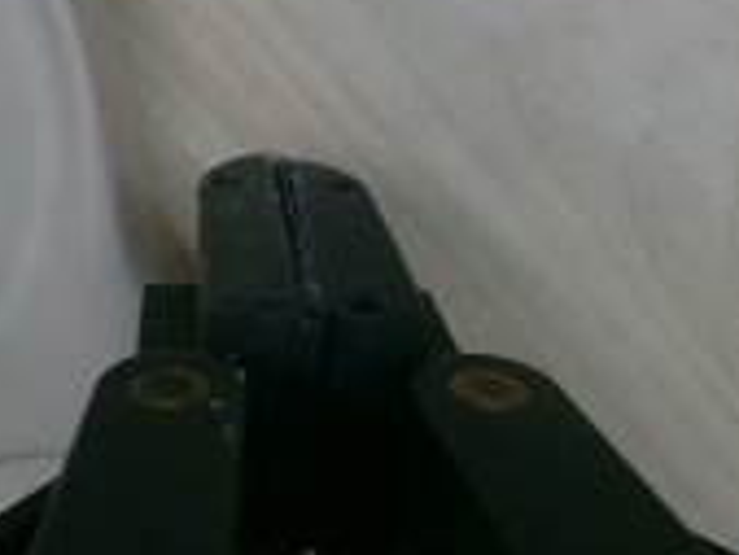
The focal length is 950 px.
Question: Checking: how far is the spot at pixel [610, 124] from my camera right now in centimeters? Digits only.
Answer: 12.8

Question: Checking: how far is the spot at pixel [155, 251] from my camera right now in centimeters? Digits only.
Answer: 9.9

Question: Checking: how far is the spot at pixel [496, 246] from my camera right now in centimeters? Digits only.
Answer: 12.8

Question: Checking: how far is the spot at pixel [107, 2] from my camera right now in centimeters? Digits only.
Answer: 11.5

